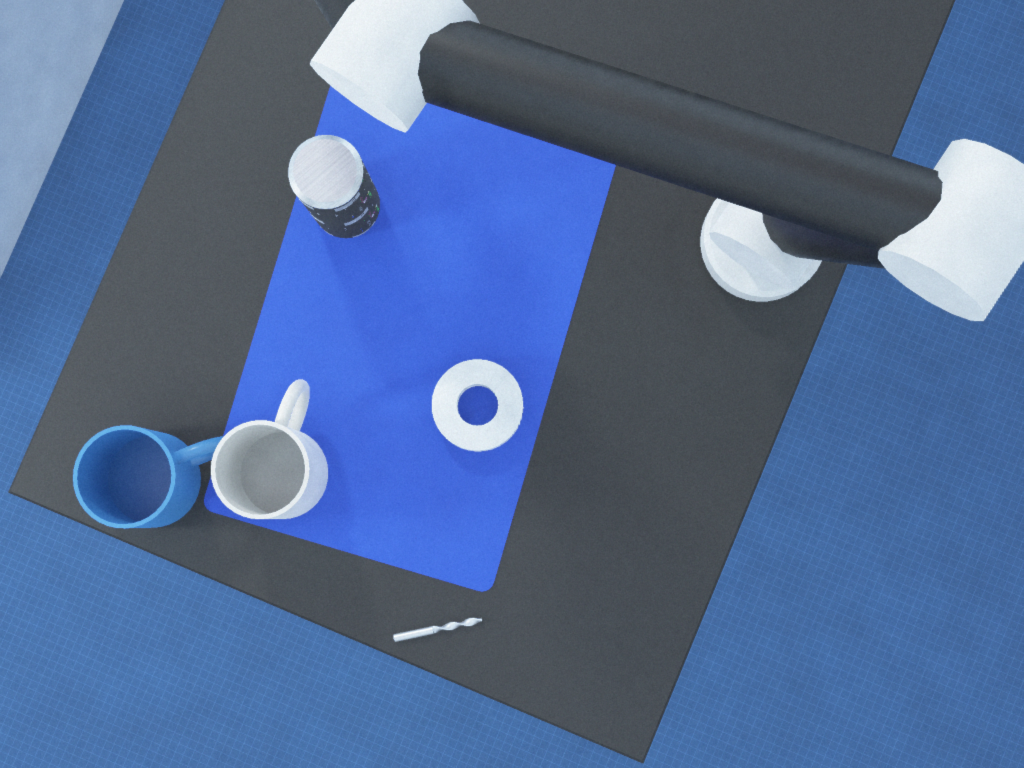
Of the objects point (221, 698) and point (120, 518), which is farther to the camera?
point (221, 698)

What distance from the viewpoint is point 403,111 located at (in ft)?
3.255

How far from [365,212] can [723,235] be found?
10.66 inches

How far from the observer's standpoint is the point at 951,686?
77.79 inches

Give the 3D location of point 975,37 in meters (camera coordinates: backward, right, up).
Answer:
(-2.037, 0.558, 0.417)

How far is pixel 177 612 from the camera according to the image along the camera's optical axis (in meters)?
1.999

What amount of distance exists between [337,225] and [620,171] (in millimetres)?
229

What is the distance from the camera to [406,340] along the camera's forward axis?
1.314 m

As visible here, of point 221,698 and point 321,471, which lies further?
point 221,698

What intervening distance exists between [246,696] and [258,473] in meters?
0.757

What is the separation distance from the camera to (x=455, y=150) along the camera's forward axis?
132.6cm

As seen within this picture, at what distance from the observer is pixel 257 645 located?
6.541 ft

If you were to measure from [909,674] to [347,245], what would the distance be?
992mm

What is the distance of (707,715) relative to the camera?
197.8 centimetres

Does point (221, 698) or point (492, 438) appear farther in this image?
point (221, 698)

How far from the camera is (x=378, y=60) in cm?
97.7

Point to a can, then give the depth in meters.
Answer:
[334,186], 1.189 meters

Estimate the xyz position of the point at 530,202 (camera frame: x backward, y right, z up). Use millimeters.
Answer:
(-1321, 14, 142)
